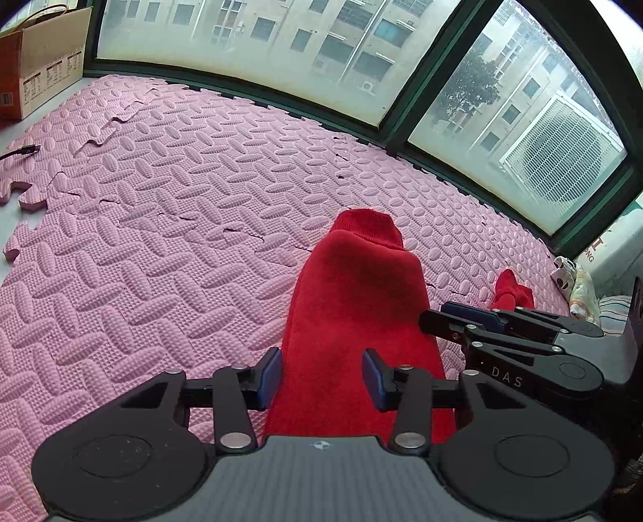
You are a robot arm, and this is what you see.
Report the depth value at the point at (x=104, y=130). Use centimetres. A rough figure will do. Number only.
23
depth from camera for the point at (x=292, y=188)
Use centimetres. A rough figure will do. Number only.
29
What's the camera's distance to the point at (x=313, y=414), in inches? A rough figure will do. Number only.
6
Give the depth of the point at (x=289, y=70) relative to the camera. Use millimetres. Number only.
399
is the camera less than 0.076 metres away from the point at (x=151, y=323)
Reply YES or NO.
NO
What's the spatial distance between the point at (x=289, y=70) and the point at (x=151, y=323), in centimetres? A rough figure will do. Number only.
45
